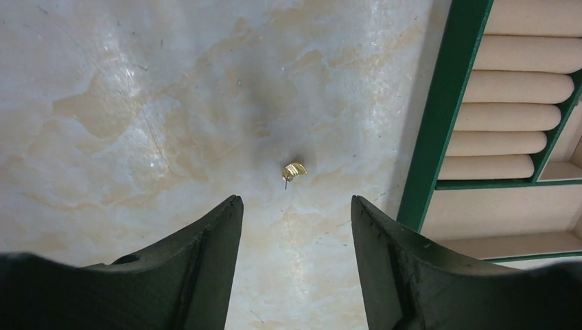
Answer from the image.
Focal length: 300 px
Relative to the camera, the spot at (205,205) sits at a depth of 179 millimetres.
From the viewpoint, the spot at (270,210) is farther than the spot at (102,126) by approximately 39 millimetres.
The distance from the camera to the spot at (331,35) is 142 millimetres.
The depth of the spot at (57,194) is 162 millimetres.
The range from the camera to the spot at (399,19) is 143 millimetres.
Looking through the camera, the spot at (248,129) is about 160 millimetres away.
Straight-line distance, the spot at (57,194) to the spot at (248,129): 112 millimetres.
